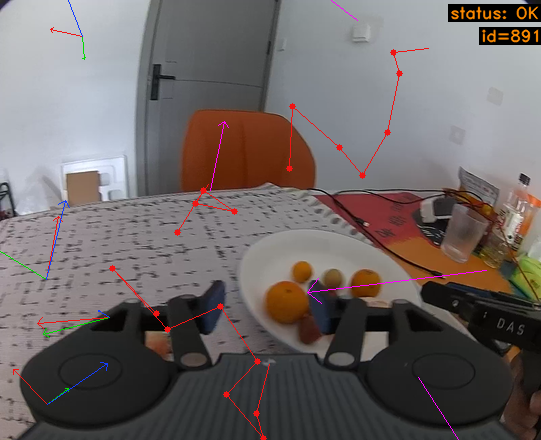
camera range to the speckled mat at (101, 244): 296 mm.
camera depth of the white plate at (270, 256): 296 mm.
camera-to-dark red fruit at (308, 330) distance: 208 mm.
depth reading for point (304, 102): 1294 mm.
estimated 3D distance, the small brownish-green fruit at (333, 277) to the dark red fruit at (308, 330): 86 mm.
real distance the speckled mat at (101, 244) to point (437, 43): 1096 mm.
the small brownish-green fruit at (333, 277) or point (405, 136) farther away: Point (405, 136).
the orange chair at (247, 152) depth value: 802 mm.
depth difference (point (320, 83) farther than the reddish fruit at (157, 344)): 966 mm.
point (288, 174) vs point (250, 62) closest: Point (288, 174).
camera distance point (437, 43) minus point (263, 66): -967 mm.
